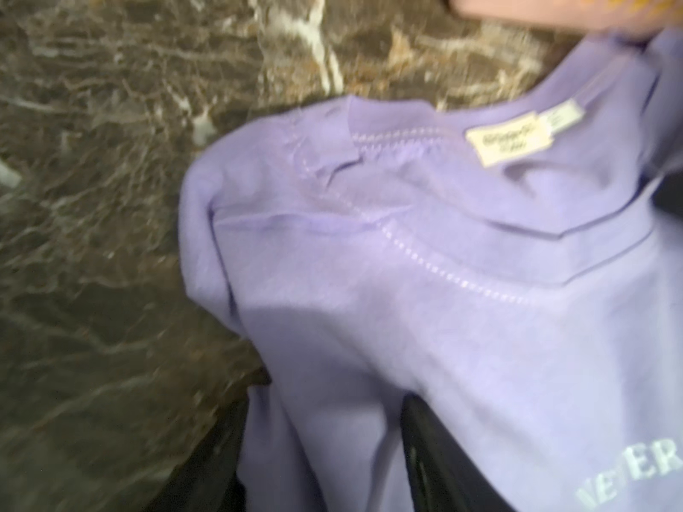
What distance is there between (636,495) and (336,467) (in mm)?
114

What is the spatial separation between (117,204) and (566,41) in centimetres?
21.9

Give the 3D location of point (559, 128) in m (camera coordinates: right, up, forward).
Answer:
(0.099, 0.054, 0.134)

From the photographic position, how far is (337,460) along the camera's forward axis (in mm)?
88

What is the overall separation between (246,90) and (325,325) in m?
0.085

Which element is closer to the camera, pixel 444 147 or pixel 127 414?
pixel 127 414

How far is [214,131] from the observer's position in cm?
10.0

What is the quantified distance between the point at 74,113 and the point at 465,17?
16.6 cm

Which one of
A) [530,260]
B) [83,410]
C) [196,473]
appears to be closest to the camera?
[196,473]

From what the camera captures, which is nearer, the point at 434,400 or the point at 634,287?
the point at 434,400

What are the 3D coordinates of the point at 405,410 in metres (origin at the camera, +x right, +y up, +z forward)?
(0.020, -0.046, 0.093)

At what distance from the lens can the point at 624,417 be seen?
0.112 m

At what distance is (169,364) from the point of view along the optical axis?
9.1cm

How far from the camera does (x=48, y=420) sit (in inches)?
3.19

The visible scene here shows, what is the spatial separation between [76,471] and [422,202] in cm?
13.6

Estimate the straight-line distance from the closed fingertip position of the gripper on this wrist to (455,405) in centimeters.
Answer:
4.2

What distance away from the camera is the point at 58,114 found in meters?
0.087

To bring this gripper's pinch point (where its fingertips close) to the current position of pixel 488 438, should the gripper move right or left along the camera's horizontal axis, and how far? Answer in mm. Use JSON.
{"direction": "right", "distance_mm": 53}

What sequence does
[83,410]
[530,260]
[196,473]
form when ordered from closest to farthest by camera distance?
[196,473]
[83,410]
[530,260]

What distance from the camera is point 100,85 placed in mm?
91

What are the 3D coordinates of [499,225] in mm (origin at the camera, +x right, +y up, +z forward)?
(61, 11, 115)

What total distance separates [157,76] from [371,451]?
13.6cm

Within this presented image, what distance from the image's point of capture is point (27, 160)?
84 mm

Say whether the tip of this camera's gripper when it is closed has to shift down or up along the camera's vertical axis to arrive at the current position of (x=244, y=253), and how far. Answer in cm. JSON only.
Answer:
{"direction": "up", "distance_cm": 4.9}

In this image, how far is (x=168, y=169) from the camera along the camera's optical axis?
95 millimetres

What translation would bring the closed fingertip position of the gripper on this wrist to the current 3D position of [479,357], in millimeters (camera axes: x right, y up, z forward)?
(52, 16, 5)

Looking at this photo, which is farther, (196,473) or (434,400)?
(434,400)
